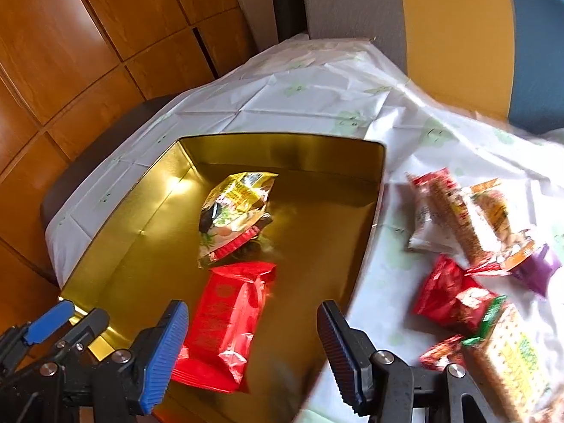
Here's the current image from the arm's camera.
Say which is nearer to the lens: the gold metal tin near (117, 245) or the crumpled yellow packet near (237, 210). crumpled yellow packet
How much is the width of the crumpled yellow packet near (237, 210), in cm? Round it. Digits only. 6
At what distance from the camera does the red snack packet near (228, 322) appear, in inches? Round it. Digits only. 7
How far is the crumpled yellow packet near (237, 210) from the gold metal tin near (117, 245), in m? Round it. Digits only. 0.17
